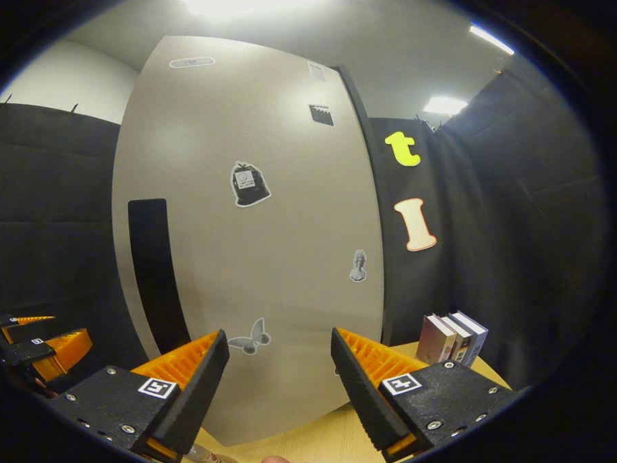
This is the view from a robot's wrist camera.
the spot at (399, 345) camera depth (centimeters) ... 86.1
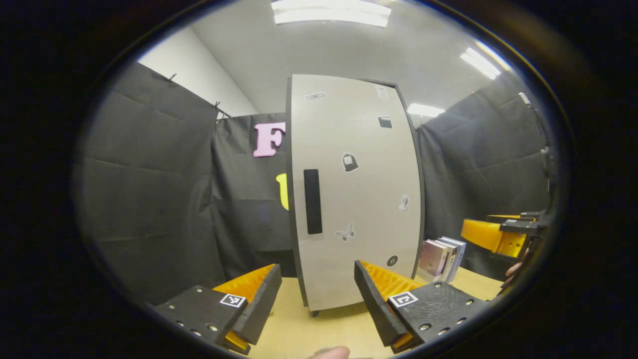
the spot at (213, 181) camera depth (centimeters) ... 106.4
